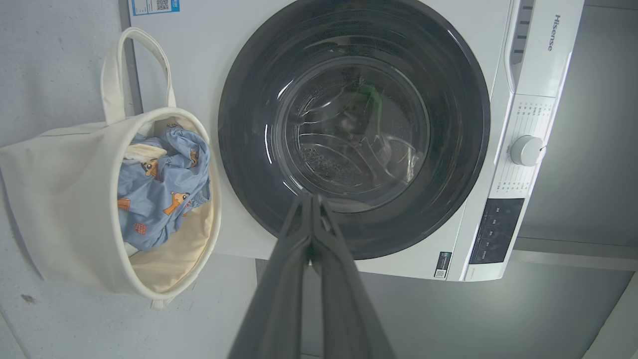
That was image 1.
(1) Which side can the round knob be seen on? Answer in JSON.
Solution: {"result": "right"}
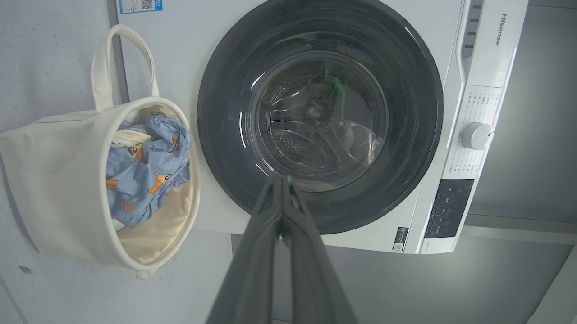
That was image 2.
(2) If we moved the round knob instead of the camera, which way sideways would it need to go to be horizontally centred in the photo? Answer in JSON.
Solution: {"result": "left"}
